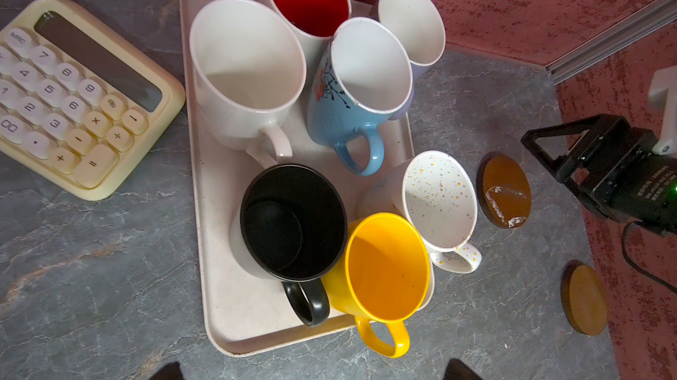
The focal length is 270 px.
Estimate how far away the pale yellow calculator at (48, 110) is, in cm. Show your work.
Actual size ≈ 12.8 cm
Endpoints: (13, 157), (111, 29)
Apparent size = √((111 - 13)² + (157 - 29)²) = 161 px
Distance from the camera = focal length × actual size / apparent size = 270 × 12.8 / 161 = 21.5 cm
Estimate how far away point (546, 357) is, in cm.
41.2
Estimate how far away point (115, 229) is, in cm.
23.5
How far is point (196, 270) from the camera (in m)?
0.254
